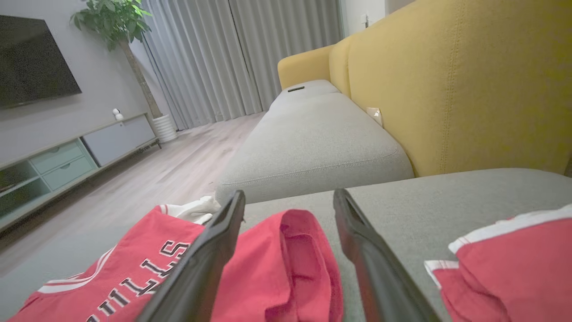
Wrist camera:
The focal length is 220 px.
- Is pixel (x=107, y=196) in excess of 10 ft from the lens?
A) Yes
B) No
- B
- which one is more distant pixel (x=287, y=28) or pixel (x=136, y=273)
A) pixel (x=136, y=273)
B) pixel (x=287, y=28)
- B
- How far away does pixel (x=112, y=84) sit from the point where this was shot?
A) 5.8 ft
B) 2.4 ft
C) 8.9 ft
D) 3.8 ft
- C
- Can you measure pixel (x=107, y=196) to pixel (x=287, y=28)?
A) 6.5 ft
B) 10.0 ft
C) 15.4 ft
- B
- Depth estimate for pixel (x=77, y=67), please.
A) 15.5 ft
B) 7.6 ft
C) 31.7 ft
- B
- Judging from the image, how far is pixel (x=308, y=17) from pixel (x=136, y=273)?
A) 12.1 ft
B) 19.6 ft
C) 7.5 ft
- A
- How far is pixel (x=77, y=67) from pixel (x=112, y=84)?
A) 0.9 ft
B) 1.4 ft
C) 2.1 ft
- B
